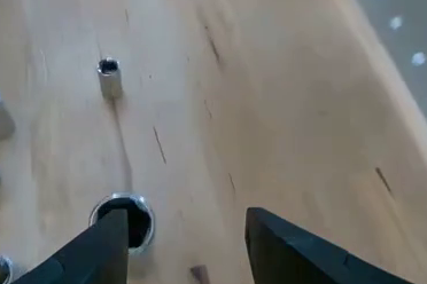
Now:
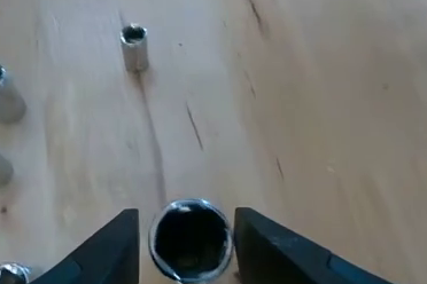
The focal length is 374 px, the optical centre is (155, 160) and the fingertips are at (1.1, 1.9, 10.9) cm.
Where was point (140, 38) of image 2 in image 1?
[114, 70]
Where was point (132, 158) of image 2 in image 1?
[106, 172]
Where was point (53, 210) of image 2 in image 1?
[35, 215]
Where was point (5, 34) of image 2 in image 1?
out of view
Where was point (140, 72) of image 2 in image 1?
[115, 99]
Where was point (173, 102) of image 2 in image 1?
[143, 124]
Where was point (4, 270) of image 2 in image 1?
out of view
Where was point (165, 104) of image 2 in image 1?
[136, 126]
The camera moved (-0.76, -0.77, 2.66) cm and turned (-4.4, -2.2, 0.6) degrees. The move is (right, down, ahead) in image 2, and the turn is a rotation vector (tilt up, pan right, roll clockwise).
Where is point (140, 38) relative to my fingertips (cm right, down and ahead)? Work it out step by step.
Same point in image 1: (114, 70)
Lens distortion: small
With the camera's turn undone = (114, 70) rotated by (4.4, 2.2, -0.6) degrees = (127, 40)
Parallax in x = 127 - 140 = -13 px
Pixels from centre = 127 - 155 = -28 px
Depth = (focal length * move right - pixels from centre * move ahead) / parallax = (374 * (-0.76) - (-28) * 2.66) / (-13) = (-284.24 - (-74.48)) / (-13) = -209.76 / (-13) = 16.1 cm
Right of the camera = (x - centre x) * depth / focal length = (140 - 155) * 16.1 / 374 = -0.6 cm
Down from the camera = (y - centre y) * depth / focal length = (38 - 160) * 16.1 / 374 = -5.3 cm
Offset = (right, down, depth) - fingertips = (-0.6, -5.3, 16.1) - (1.1, 1.9, 10.9) = (-1.7, -7.2, 5.2) cm
Would the fingertips close on that exact spot? no
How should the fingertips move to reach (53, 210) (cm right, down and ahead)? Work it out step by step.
Same point in image 1: (35, 215)
Lens distortion: small
With the camera's turn undone = (35, 215) rotated by (4.4, 2.2, -0.6) degrees = (52, 187)
Parallax in y = 187 - 210 = -23 px
Pixels from centre = 187 - 160 = 27 px
Depth = (focal length * move down - pixels from centre * move ahead) / parallax = (374 * (-0.77) - 27 * 2.66) / (-23) = (-287.98 - 71.82) / (-23) = -359.8 / (-23) = 15.6 cm
Right of the camera = (x - centre x) * depth / focal length = (53 - 155) * 15.6 / 374 = -4.3 cm
Down from the camera = (y - centre y) * depth / focal length = (210 - 160) * 15.6 / 374 = 2.1 cm
Offset = (right, down, depth) - fingertips = (-4.3, 2.1, 15.6) - (1.1, 1.9, 10.9) = (-5.4, 0.2, 4.7) cm
Would the fingertips close on that exact spot? no
